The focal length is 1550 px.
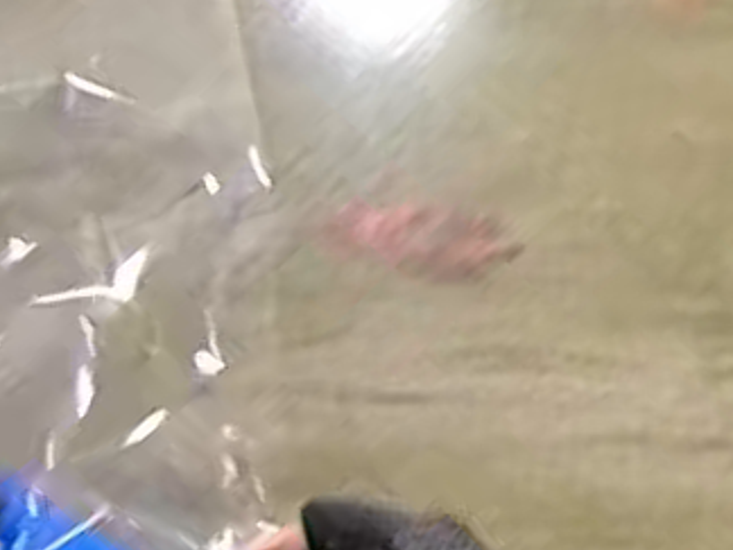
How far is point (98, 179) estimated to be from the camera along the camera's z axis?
23.60 inches

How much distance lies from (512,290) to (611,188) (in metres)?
0.065

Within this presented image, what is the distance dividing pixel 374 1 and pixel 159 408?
0.204m

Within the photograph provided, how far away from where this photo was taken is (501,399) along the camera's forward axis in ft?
1.908

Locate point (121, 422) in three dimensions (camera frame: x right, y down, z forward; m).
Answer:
(-0.089, 0.053, 0.559)

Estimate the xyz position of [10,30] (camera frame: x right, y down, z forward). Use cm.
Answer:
(-14.6, -10.0, 63.1)

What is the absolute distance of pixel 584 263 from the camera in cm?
61.7

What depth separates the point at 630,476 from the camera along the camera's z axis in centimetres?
57.2

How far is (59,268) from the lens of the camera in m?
0.561

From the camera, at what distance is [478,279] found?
611 millimetres

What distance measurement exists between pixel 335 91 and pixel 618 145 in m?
0.120

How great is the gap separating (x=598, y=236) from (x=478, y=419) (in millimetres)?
98

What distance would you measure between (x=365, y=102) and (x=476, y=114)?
0.153 ft

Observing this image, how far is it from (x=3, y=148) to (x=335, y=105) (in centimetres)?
13.5

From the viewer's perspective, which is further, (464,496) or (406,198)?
(406,198)

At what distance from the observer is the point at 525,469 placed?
56.9cm

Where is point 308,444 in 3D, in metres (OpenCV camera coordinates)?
(-0.021, 0.062, 0.565)

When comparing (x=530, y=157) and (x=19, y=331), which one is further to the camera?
(x=530, y=157)

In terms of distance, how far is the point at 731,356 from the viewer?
1.971ft

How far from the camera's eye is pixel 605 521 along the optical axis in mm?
564

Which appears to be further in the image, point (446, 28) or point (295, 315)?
point (446, 28)
